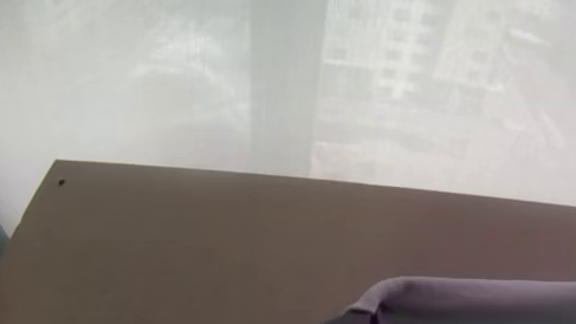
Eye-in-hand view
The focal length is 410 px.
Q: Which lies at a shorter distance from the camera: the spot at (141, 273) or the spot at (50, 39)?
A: the spot at (141, 273)
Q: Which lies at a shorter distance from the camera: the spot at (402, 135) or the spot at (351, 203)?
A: the spot at (351, 203)
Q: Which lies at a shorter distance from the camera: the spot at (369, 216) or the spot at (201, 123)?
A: the spot at (369, 216)
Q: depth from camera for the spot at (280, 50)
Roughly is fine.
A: about 17 inches
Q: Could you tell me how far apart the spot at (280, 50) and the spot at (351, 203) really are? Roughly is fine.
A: about 8 inches
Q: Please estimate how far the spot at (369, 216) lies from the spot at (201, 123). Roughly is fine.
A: about 11 inches
